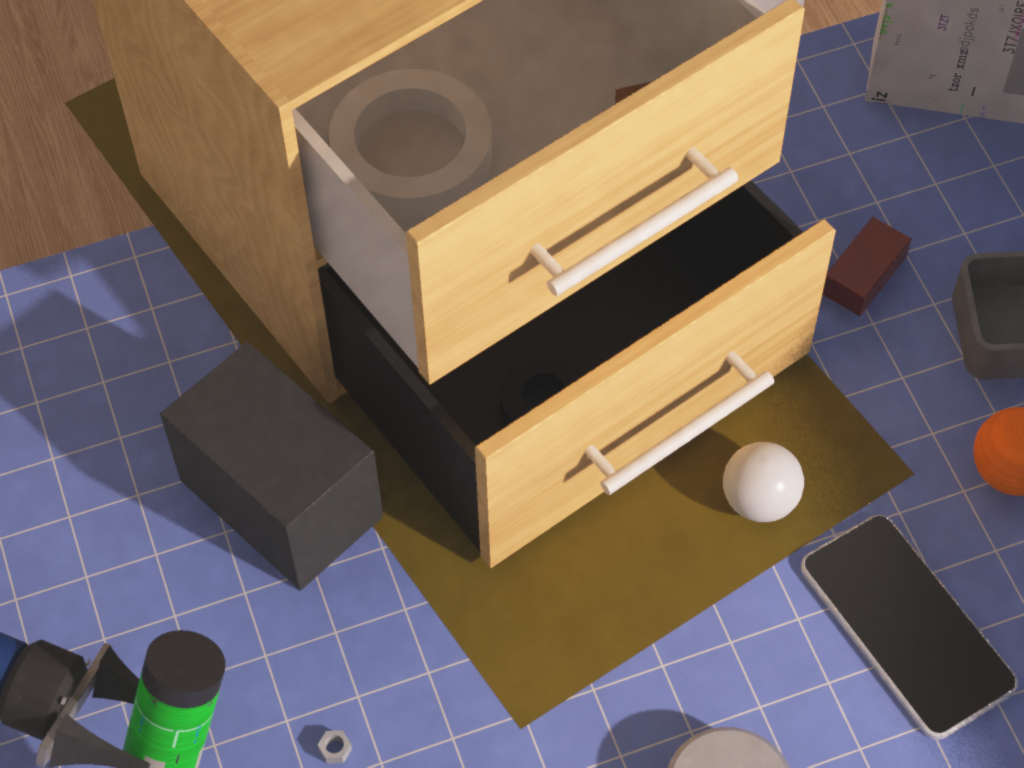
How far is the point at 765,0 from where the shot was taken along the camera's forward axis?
2.721m

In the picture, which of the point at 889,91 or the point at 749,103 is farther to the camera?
the point at 889,91

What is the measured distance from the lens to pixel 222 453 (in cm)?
139.9

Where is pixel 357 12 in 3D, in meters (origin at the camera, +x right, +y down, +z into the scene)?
(-0.095, -0.228, 1.273)

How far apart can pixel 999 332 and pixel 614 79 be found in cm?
35.6

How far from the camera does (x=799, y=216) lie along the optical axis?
1616 millimetres

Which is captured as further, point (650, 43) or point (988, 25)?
point (988, 25)

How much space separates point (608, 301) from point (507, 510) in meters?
0.235

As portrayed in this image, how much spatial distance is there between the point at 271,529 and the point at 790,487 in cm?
35.9

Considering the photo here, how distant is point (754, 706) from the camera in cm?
140.6

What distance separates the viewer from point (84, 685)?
4.184ft

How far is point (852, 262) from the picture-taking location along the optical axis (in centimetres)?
156.2

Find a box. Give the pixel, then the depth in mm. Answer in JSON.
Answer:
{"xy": [274, 464], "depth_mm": 1394}

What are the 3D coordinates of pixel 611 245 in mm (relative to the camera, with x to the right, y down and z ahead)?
(62, -86, 1283)

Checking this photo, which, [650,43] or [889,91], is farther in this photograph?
[889,91]

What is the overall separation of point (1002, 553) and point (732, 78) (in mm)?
412

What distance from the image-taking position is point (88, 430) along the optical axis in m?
1.523

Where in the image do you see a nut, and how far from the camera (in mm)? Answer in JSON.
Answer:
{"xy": [334, 737], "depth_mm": 1392}

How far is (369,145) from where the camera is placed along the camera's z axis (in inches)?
56.24
